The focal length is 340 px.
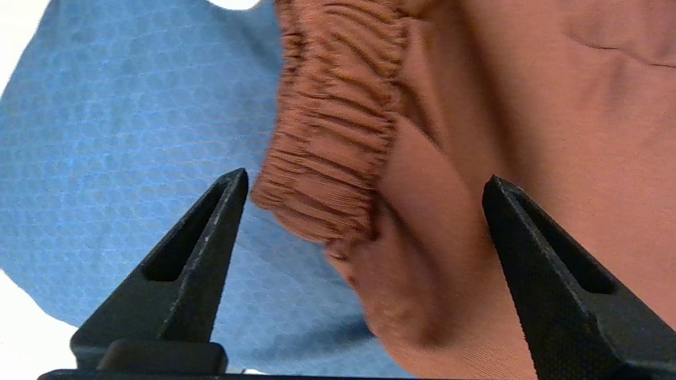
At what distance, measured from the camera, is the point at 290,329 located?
0.557 feet

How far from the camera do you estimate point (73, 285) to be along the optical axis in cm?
17.6

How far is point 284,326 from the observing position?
0.170 meters

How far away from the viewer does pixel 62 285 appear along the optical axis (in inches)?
7.03

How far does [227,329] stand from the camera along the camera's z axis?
0.573ft

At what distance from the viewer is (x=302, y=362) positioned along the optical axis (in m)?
0.177

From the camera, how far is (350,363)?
0.170 m

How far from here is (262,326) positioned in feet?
0.564
